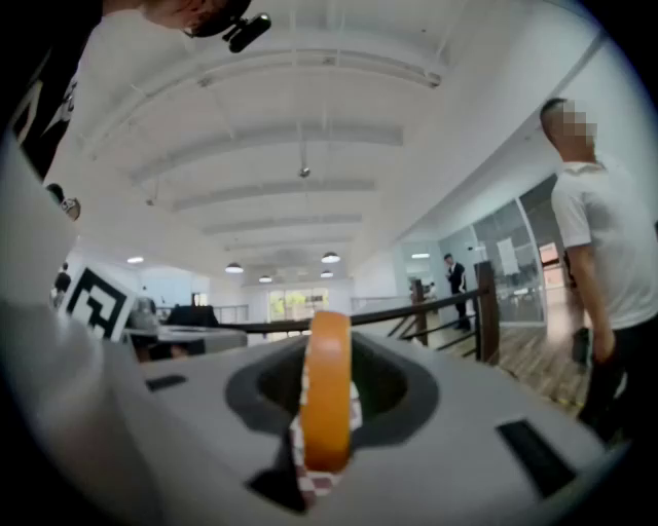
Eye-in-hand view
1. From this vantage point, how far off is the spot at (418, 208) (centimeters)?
214.1 cm
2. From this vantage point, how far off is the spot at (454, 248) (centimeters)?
332.5 cm
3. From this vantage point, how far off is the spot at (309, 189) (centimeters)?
344.7 cm
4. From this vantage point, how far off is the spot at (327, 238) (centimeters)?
588.8 cm
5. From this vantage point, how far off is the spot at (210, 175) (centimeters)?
262.4 cm
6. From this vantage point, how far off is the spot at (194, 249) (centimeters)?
422.1 cm
